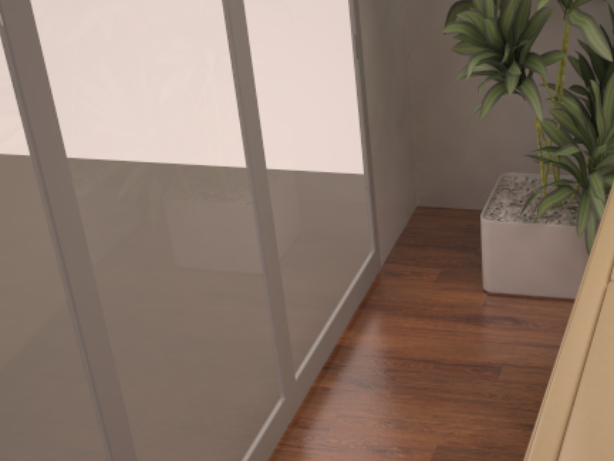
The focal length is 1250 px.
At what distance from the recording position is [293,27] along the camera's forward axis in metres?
3.96

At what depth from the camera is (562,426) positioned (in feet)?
8.64

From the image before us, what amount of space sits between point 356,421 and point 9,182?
1862 mm

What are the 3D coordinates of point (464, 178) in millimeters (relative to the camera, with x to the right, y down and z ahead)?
(667, -217, 5360)

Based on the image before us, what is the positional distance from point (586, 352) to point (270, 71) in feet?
4.59

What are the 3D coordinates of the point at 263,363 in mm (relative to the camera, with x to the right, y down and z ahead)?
(-134, 409, 3869)

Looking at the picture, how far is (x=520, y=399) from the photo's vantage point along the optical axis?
4.11m

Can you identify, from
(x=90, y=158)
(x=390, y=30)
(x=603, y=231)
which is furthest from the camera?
(x=390, y=30)

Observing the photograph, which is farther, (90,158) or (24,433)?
(90,158)

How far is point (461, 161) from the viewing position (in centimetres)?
533

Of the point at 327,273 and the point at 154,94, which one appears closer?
the point at 154,94

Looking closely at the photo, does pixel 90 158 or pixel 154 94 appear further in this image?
pixel 154 94

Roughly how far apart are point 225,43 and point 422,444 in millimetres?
1386

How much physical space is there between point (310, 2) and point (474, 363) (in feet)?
4.33

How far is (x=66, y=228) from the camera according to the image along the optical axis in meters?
2.74

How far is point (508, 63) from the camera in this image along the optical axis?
14.1ft

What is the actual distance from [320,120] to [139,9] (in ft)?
4.24

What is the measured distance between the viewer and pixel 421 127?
5.32 meters

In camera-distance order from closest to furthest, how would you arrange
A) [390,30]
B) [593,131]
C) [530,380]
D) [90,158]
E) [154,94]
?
[90,158]
[154,94]
[530,380]
[593,131]
[390,30]

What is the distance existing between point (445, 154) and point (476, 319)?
98 cm

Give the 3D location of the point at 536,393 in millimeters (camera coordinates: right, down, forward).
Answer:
(768, 540, 4133)

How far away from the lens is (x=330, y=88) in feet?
14.2

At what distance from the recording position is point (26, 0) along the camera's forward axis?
8.44ft
